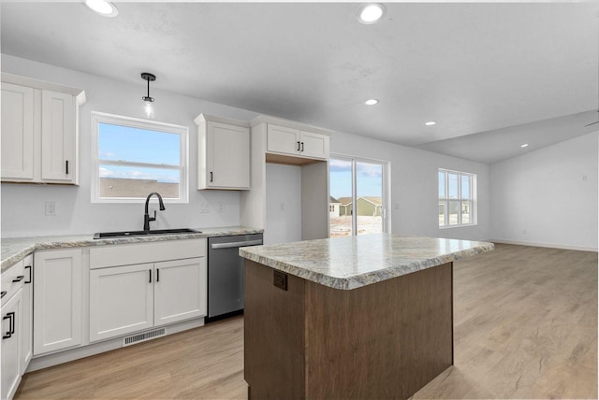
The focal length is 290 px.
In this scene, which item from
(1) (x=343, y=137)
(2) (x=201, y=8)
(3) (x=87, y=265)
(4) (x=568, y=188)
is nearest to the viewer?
(2) (x=201, y=8)

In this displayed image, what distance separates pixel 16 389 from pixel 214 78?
2.68 meters

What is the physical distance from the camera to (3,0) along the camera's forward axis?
1733 millimetres

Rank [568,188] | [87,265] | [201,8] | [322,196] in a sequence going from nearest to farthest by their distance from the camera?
[201,8], [87,265], [322,196], [568,188]

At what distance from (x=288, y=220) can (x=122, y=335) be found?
226 cm

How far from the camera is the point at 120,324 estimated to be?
2340mm

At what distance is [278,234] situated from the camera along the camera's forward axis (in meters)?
3.93

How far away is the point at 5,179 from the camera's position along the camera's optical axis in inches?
82.3

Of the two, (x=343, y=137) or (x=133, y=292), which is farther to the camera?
(x=343, y=137)

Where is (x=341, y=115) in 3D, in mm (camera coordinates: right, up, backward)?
(560, 1138, -3910)

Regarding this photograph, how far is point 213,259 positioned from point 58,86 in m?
1.85

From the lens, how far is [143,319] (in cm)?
245

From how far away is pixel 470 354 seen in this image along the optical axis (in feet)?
7.58

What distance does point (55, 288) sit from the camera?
82.1 inches

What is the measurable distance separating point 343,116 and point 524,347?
3088 mm

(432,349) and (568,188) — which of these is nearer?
(432,349)

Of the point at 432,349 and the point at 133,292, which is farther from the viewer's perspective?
the point at 133,292

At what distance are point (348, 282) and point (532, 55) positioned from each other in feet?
8.62

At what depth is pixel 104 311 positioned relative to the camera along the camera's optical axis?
2.28m

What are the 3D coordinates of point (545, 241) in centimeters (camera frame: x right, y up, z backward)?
(655, -111, -776)

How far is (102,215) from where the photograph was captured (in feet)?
8.99

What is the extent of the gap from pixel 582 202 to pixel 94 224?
990cm

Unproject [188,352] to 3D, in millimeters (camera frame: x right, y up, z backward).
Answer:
(-890, -1228, -2336)
